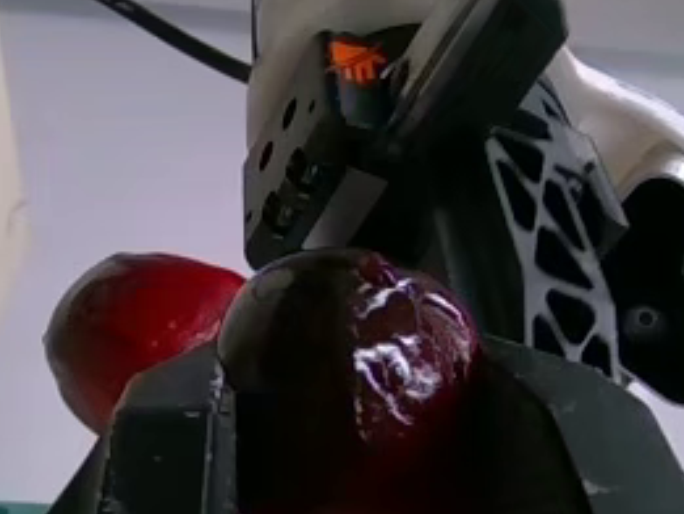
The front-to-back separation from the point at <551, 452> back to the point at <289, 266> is twenty-two millimetres.
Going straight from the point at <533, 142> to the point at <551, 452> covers seventy-eight millimetres.
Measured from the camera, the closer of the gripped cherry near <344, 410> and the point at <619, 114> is the gripped cherry near <344, 410>.
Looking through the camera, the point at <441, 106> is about one hundred thirty-eight millimetres away.
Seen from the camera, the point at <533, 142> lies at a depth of one hundred forty-seven millimetres.
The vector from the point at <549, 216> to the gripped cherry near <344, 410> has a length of sixty-one millimetres.
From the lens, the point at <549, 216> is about one hundred thirty-eight millimetres away.
